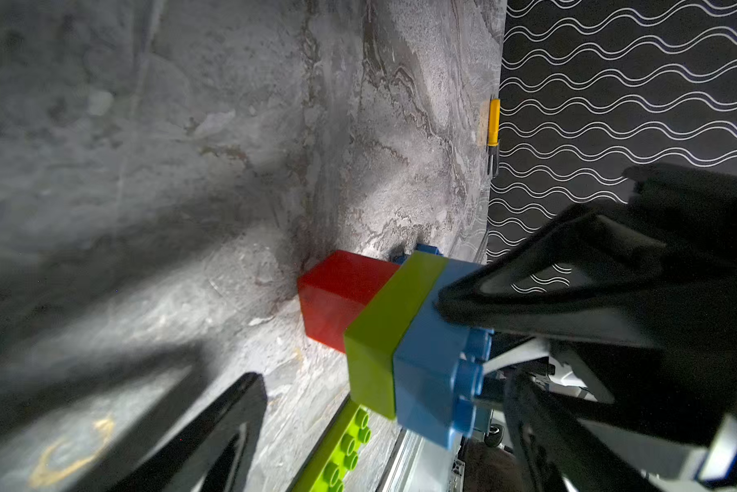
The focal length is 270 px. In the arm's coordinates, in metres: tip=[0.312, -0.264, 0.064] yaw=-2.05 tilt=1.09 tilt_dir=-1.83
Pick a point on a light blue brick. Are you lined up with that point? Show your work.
Light blue brick: at (427, 374)
Where the gripper would land if lowered straight down: (386, 388)
Error right in the image ≈ 0.002 m
Error up in the image ≈ 0.010 m
Image right, in the arm's axes = (cos(yaw), sin(yaw)) = (cos(-2.05), sin(-2.05)) = (-0.461, -0.887)
Image up, in the arm's axes = (-sin(yaw), cos(yaw)) = (0.887, -0.461)
Move = error right * image right + error up * image up = 0.002 * (-0.461, -0.887) + 0.010 * (0.887, -0.461) = (0.008, -0.006) m
Goal = tip + move = (0.312, -0.264) + (0.008, -0.006) = (0.320, -0.270) m
Distance to move = sqrt(0.008^2 + (-0.006)^2) = 0.010 m
Lined up (within 0.02 m)? 0.010 < 0.02, so yes
